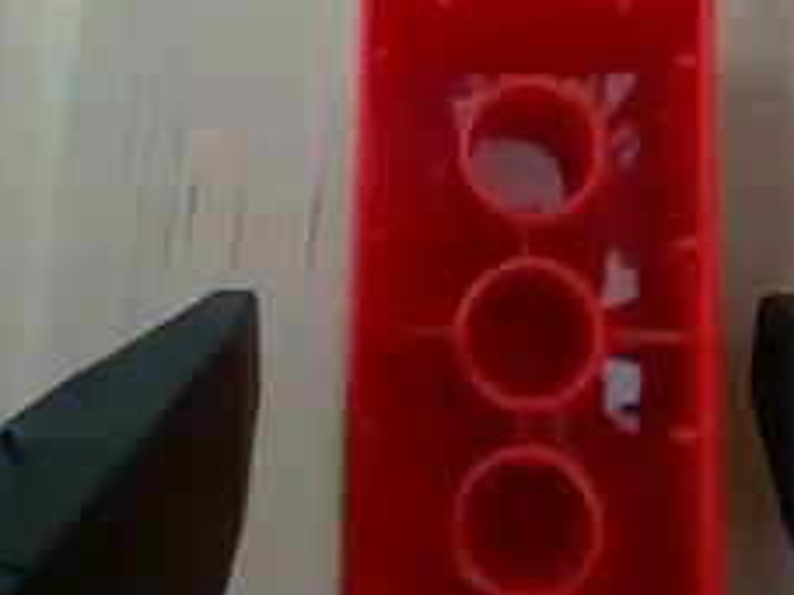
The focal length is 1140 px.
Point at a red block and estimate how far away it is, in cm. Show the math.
Pixel: (529, 516)
Opposite edges: (351, 351), (711, 351)
Size in pixels = 711 - 351 = 360 px
Physical size ~ 3.1 cm
Depth = focal length * physical size / size in pixels = 1140 * 3.1 / 360 = 9.8 cm
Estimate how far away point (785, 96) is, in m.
0.123
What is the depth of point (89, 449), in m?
0.072
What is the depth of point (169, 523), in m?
0.076
